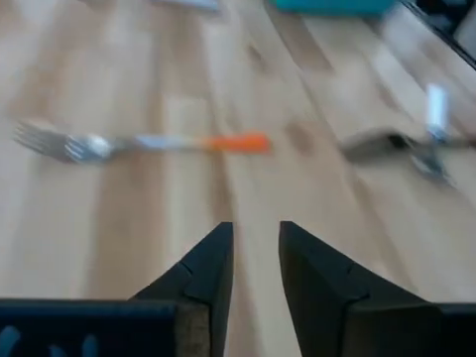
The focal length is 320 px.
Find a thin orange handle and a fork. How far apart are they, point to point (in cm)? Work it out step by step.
Thin orange handle: at (252, 142), depth ≈ 25.0 cm
Fork: at (82, 149), depth ≈ 22.6 cm
Offset in the image plane ≈ 12.1 cm
Depth offset = 25.0 - 22.6 = 2.4 cm
Straight-line distance = √(offset in the image plane² + depth offset²) = √(12.1² + 2.4²) = 12.3 cm
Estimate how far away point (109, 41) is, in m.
0.323
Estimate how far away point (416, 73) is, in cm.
35.1
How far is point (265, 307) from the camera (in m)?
0.169
